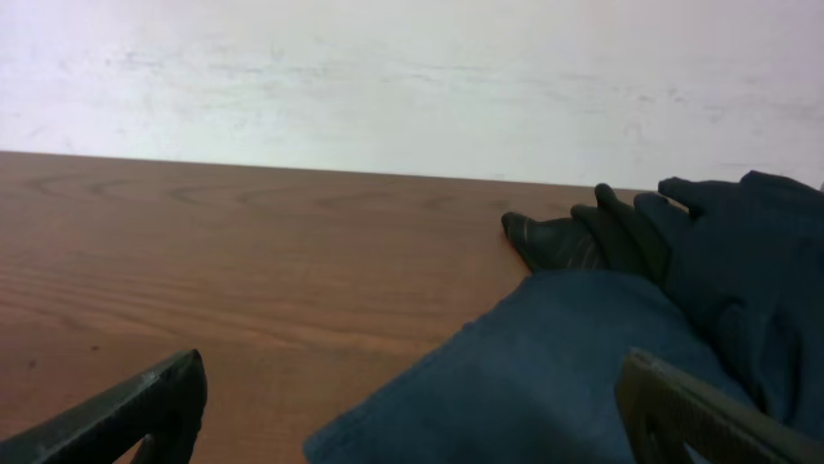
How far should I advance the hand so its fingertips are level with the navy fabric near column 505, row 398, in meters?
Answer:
about 0.136 m
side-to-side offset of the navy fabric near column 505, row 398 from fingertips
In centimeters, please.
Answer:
right by 6.4 cm
